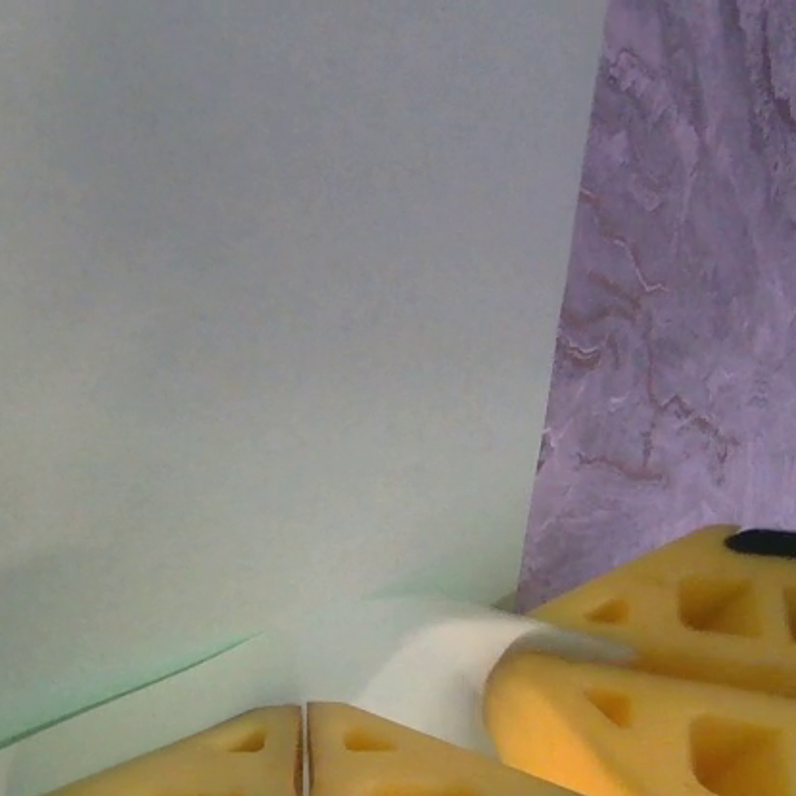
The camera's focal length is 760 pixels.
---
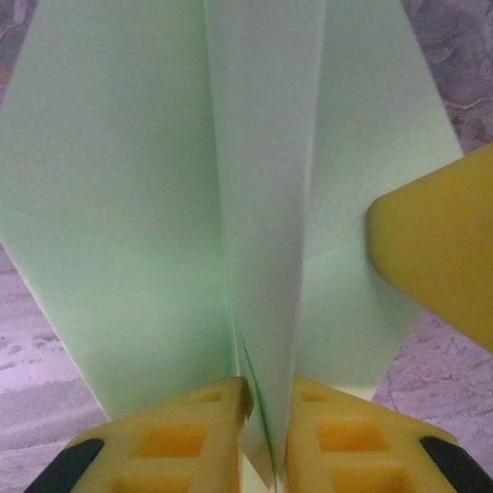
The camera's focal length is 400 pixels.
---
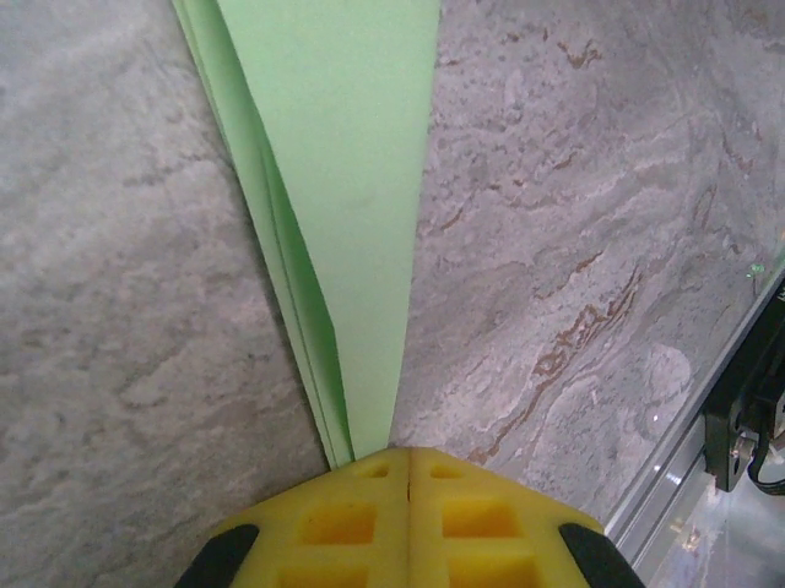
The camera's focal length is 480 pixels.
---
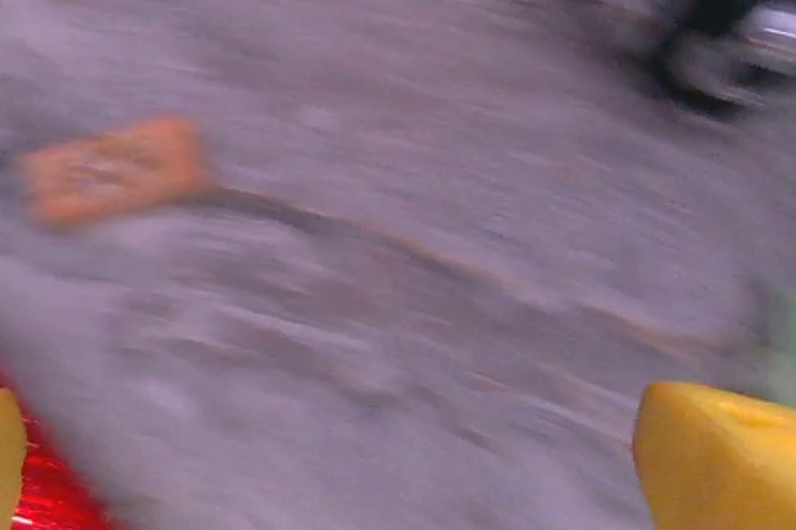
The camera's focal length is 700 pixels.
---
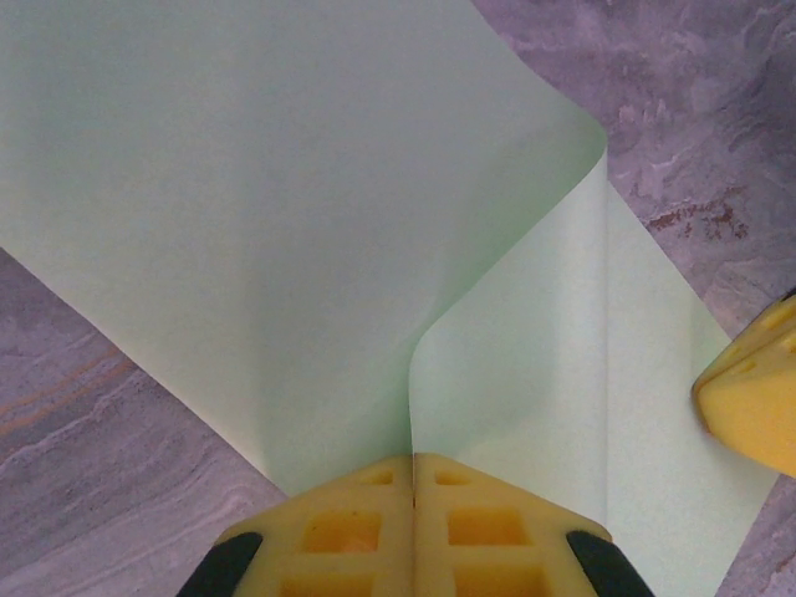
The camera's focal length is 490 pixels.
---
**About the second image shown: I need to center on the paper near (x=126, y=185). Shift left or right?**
Left

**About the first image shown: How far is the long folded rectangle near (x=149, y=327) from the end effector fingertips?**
About 5.5 cm

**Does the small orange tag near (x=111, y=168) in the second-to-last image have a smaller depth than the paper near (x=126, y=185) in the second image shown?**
No

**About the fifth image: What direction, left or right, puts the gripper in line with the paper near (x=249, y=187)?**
Left

